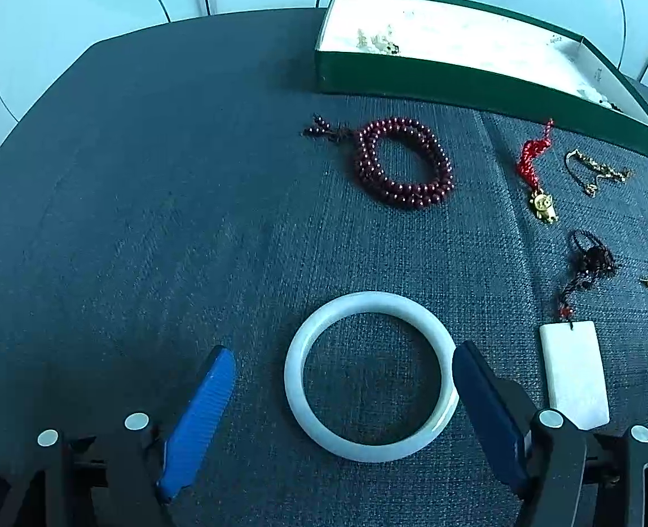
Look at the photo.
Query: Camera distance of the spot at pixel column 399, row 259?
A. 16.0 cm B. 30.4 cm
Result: A. 16.0 cm
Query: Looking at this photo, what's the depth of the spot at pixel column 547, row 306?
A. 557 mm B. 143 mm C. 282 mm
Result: B. 143 mm
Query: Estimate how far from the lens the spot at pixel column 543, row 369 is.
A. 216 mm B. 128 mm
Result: B. 128 mm
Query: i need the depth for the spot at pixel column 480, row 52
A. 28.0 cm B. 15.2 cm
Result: A. 28.0 cm
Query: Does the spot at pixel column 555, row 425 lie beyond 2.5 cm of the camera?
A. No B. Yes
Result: B. Yes
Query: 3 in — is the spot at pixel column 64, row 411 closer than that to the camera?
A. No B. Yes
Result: A. No
